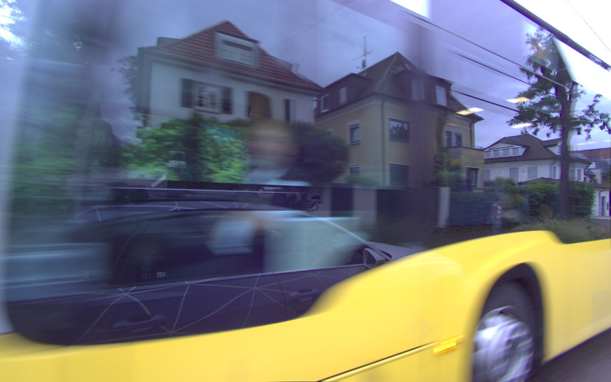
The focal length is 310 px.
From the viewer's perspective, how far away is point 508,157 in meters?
6.69

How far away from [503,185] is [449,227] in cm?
539

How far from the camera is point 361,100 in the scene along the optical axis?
1.75 meters

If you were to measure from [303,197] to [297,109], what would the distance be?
35 cm

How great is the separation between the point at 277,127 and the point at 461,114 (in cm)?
408

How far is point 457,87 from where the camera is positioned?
5.58 feet

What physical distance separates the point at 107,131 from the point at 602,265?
483 centimetres

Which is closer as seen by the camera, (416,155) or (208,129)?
(208,129)

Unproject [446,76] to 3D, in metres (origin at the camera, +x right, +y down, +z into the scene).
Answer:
(0.77, -0.62, 1.74)

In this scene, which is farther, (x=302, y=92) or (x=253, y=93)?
(x=302, y=92)

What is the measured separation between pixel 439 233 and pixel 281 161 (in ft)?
4.49

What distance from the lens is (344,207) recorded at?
1364 millimetres

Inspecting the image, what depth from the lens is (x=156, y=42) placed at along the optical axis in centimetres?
110

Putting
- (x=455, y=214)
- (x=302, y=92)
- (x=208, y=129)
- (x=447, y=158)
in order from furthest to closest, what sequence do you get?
1. (x=447, y=158)
2. (x=455, y=214)
3. (x=302, y=92)
4. (x=208, y=129)

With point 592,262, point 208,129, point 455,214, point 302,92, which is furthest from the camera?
point 592,262

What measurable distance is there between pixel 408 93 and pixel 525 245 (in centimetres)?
143

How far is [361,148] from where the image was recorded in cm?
168

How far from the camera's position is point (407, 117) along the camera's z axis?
1545 millimetres

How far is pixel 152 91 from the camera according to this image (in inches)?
41.9

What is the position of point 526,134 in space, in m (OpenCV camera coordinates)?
(4.10, -1.06, 5.88)

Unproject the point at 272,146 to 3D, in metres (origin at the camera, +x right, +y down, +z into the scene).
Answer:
(-0.19, -0.23, 1.64)

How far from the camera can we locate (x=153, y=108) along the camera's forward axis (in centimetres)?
103

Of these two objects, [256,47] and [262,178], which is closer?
[256,47]
